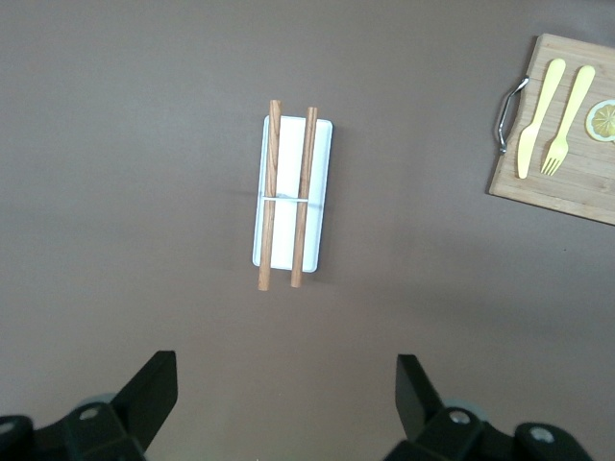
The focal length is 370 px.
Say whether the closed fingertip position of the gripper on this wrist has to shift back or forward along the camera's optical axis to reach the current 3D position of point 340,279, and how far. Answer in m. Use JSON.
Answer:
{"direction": "forward", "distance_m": 0.448}

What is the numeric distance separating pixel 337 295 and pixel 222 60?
41.4 cm

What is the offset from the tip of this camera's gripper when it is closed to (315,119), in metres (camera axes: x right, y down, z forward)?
(0.017, -0.210, 0.313)

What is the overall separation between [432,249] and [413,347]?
0.553 feet

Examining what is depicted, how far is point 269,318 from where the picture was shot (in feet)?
2.060

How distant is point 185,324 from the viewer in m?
0.636

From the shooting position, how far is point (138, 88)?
0.585 metres

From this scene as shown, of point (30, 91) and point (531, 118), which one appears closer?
point (531, 118)

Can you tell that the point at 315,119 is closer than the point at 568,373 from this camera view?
Yes

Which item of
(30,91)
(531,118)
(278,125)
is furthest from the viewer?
(30,91)

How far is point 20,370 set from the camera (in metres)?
0.662

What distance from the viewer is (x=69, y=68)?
586mm

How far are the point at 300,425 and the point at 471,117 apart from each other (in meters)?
0.587

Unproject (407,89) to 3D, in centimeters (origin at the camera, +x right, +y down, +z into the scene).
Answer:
(14.9, -22.2, 56.8)

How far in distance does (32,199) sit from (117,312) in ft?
0.776

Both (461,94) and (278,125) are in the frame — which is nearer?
(278,125)

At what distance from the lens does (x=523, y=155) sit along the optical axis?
1.829 ft

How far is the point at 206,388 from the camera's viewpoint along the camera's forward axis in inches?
25.61

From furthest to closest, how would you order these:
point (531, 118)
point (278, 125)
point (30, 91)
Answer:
point (30, 91), point (531, 118), point (278, 125)

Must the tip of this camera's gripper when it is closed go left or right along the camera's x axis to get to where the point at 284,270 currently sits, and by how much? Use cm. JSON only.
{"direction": "left", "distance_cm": 3.2}

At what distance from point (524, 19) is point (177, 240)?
63.4 cm

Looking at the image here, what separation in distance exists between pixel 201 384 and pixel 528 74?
725 millimetres

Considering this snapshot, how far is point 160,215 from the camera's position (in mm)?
612

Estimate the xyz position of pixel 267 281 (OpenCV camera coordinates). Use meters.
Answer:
(-0.056, 0.062, 0.486)

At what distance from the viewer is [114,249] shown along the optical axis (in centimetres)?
62.4

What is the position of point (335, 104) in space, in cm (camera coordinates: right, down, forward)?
(3.9, -20.2, 57.5)

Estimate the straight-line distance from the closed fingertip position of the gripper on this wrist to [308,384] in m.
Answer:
0.515
